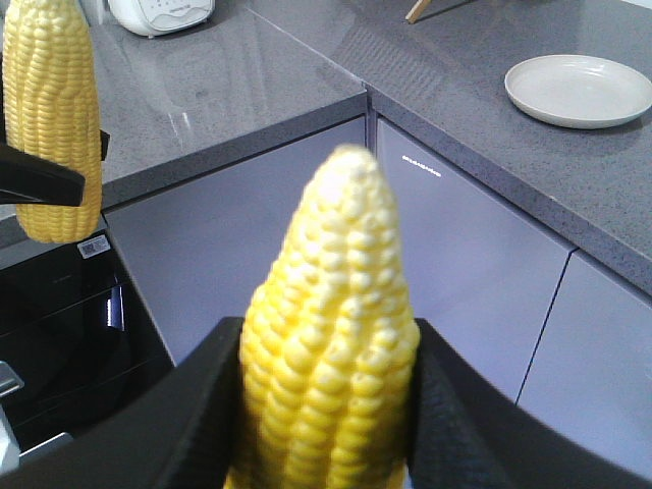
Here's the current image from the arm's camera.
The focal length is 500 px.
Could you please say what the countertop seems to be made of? Speckled grey stone or a stone-like material
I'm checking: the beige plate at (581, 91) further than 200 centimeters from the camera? No.
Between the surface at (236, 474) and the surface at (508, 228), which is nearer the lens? The surface at (236, 474).
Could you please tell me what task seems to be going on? Holding an item above a kitchen floor
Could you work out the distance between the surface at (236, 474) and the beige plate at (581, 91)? Around 85.0 centimeters.
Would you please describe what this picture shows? A bumpy yellow object that looks like an ear of corn is held between dark gripper fingers in a kitchen, with a similar yellow object held at the left, grey cabinets, and a pale round dish on a speckled countertop.
